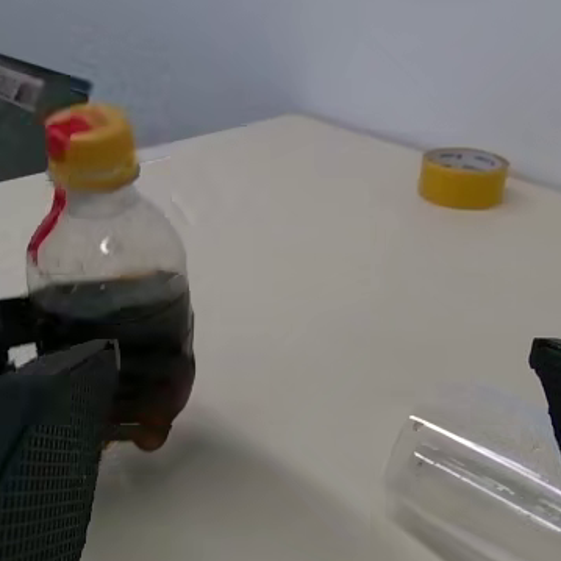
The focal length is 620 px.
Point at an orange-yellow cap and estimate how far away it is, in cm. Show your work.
Location: (88, 136)
Endpoints: (47, 152), (132, 143)
Apparent size = √((132 − 47)² + (152 − 143)²) = 85 px
Real size ≈ 2.9 cm
Distance = focal length × real size ÷ apparent size = 620 × 2.9 ÷ 85 = 21.2 cm
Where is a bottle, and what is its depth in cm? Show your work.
Location: (105, 253)
Endpoints: (28, 288), (184, 268)
Apparent size = √((184 − 28)² + (288 − 268)²) = 157 px
Real size ≈ 6.0 cm
Distance = focal length × real size ÷ apparent size = 620 × 6.0 ÷ 157 = 23.7 cm
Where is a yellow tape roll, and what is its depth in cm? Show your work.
Location: (460, 178)
Endpoints: (422, 170), (504, 186)
Apparent size = √((504 − 422)² + (186 − 170)²) = 84 px
Real size ≈ 8.0 cm
Distance = focal length × real size ÷ apparent size = 620 × 8.0 ÷ 84 = 59.0 cm
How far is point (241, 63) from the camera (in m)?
0.895
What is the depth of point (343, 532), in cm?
28.3
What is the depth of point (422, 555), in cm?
27.3
